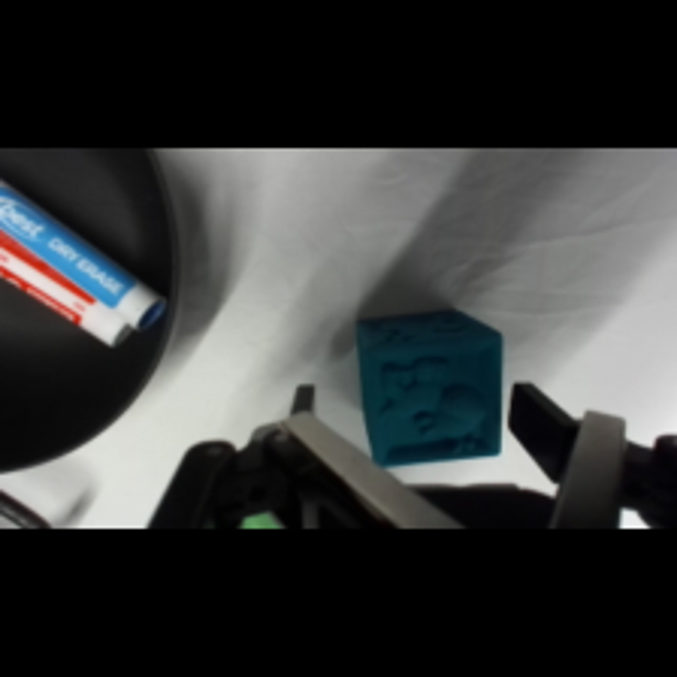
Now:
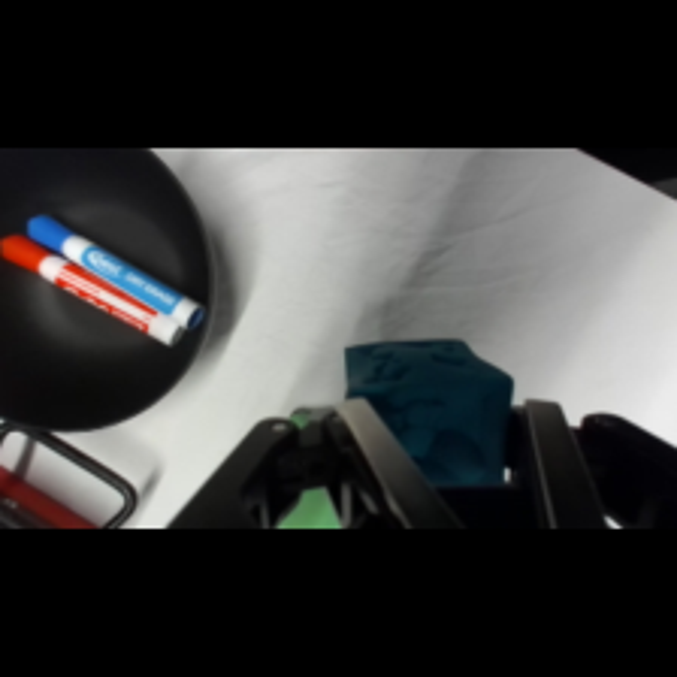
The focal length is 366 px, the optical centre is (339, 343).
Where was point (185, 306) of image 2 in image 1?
[138, 297]
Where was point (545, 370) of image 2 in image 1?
hidden
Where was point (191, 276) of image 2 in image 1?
[152, 252]
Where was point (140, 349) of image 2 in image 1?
[73, 341]
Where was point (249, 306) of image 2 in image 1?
[231, 302]
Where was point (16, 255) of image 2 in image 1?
out of view
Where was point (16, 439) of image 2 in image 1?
out of view
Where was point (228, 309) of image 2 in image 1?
[201, 302]
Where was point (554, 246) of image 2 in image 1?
[646, 276]
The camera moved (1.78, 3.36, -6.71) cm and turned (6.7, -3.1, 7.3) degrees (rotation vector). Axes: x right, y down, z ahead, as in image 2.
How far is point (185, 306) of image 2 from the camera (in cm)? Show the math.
Match in image 1: (138, 297)
Lens distortion: small
Corrected for the turn = (138, 297) rotated by (-6.7, 3.1, -7.3) degrees = (162, 364)
Disparity in y = 364 − 306 = 58 px
Pixels from centre = 364 − 343 = 21 px
Depth = (focal length × move down − pixels from centre × move ahead) / disparity = (366 × 3.36 − 21 × (-6.71)) / 58 = (1229.76 − (-140.91)) / 58 = 1370.67 / 58 = 23.6 cm
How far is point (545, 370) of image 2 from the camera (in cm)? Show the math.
Match in image 1: hidden, so can't triangulate
Depth ≈ 26.5 cm
